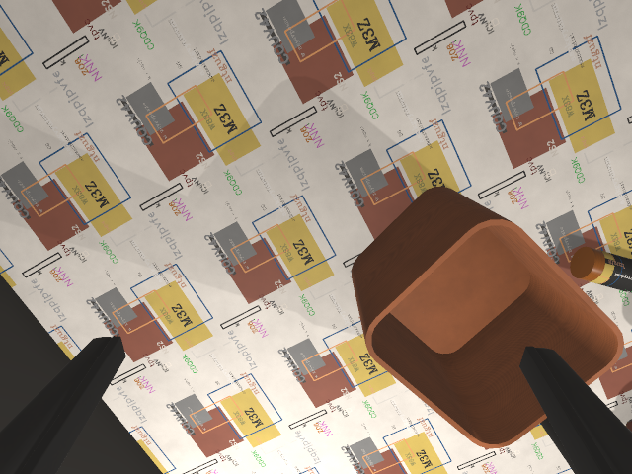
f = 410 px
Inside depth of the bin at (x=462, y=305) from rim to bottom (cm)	18.3 cm
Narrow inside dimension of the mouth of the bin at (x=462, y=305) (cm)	18.4 cm
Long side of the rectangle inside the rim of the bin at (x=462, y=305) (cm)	21.1 cm
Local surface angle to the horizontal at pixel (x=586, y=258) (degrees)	90 deg
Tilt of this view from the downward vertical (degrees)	16 deg
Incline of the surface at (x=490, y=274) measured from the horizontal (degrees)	0 deg
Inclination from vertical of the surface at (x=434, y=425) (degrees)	90 deg
